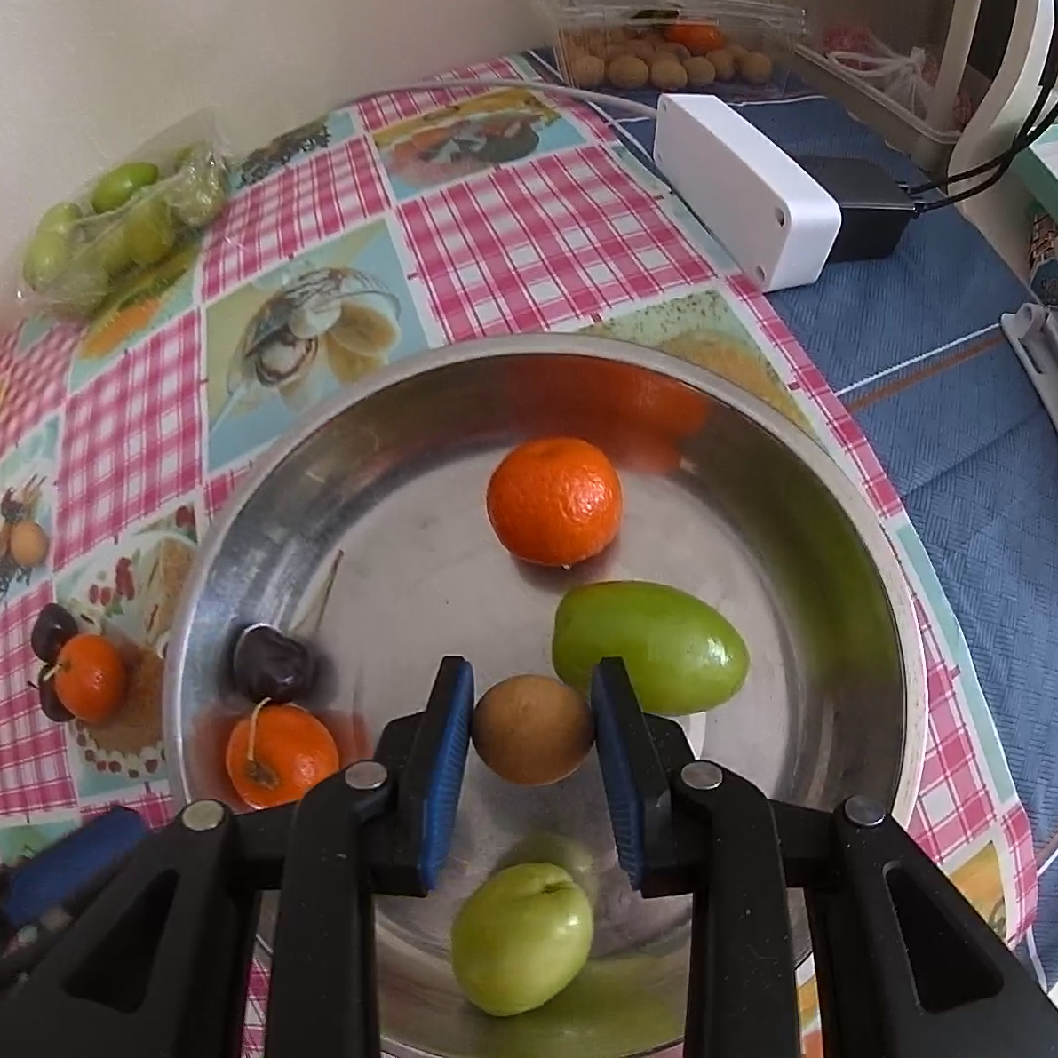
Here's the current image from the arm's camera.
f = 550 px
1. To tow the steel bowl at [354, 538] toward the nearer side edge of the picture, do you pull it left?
yes
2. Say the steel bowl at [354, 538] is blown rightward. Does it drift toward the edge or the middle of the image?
the middle
